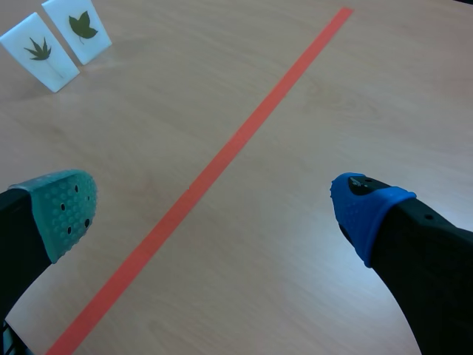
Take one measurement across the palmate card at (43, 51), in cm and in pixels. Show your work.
Real span ≈ 5.6 cm
Edges: (24, 67), (57, 41)
Span in pixels = √((57 − 24)² + (67 − 41)²) = 42 px
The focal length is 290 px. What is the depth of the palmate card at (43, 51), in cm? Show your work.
Depth = focal length × real span / span in pixels = 290 × 5.6 / 42 = 38.7 cm
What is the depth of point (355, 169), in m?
0.326
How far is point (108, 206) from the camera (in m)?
0.331
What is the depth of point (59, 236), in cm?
9.2
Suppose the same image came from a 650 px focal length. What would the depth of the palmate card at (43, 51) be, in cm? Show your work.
Depth = focal length × real span / span in pixels = 650 × 5.6 / 42 = 86.7 cm
